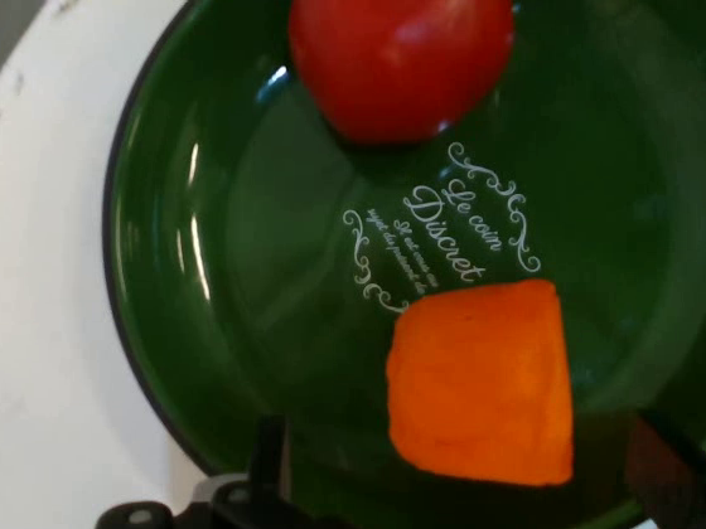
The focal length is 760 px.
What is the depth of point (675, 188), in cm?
25.0
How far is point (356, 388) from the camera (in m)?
0.266
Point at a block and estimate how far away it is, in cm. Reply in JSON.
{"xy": [480, 381], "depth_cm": 20.9}
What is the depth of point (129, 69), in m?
0.300
